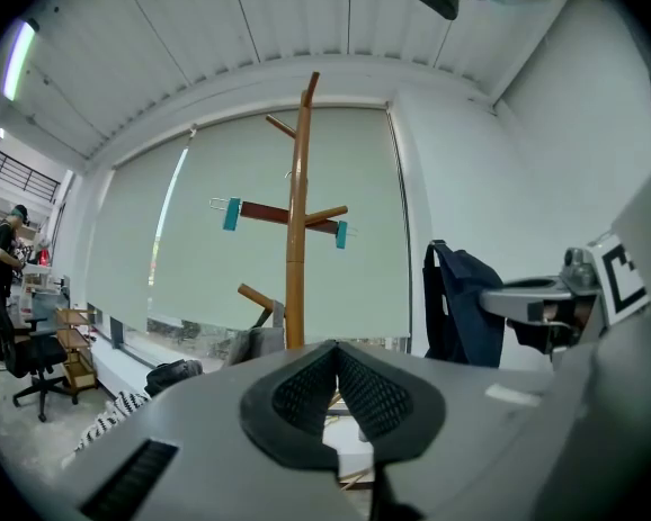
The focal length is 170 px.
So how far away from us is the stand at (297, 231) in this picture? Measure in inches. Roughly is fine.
12 inches from the camera.
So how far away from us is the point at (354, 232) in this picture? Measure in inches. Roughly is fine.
35 inches from the camera.
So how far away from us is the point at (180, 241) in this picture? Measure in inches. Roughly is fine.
38 inches from the camera.
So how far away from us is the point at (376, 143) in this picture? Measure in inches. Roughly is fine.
39 inches from the camera.
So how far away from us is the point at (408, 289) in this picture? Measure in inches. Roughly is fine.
33 inches from the camera.
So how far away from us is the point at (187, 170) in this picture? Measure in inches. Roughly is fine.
42 inches from the camera.
